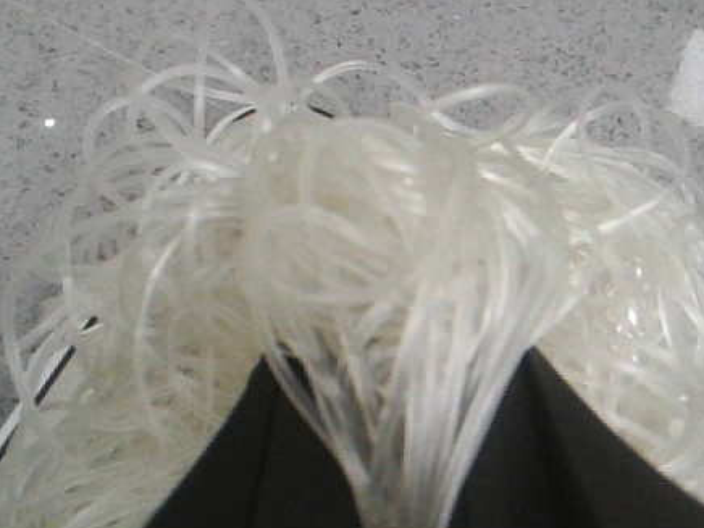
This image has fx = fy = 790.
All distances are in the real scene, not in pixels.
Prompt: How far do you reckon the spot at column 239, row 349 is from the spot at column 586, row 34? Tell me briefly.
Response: ~213mm

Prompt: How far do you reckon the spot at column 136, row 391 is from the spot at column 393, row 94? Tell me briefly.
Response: ~156mm

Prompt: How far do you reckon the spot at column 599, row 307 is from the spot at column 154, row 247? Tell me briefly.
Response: ~79mm

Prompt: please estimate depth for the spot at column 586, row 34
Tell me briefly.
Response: Close to 286mm.

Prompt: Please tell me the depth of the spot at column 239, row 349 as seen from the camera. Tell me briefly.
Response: Around 129mm.

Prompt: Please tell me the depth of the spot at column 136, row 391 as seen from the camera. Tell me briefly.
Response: The spot at column 136, row 391 sits about 146mm away.

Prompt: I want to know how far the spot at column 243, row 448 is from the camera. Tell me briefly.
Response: About 90mm from the camera.

